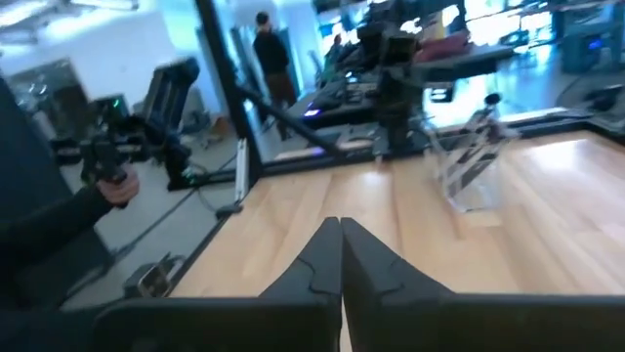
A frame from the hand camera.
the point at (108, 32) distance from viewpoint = 413 cm.
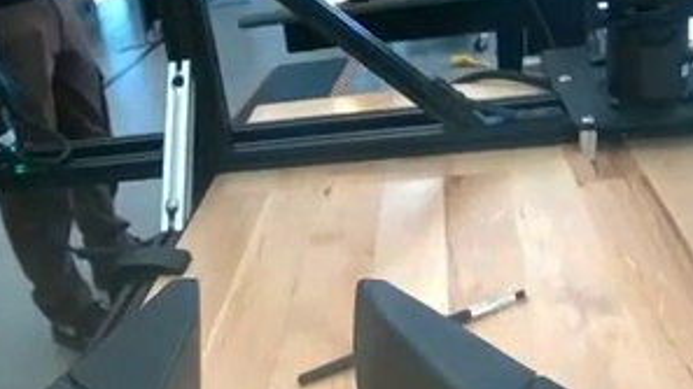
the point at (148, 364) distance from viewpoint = 7 cm.
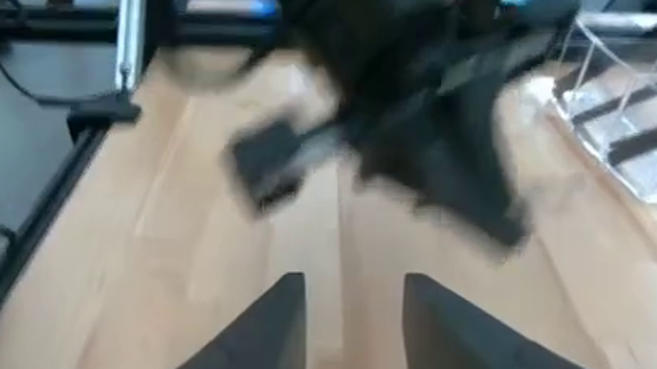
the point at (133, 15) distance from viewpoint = 52 cm.
